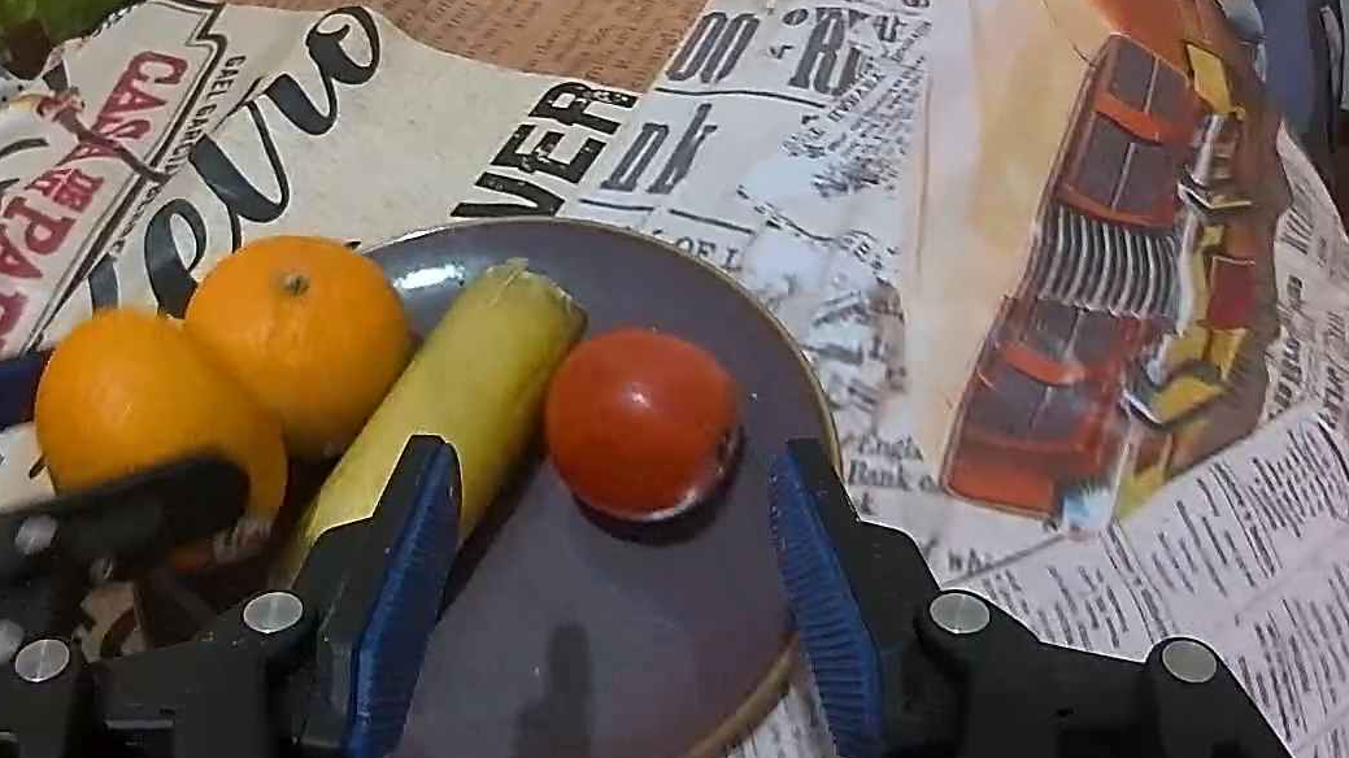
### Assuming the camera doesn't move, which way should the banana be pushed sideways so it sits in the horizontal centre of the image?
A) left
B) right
B

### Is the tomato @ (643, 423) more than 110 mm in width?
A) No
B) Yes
A

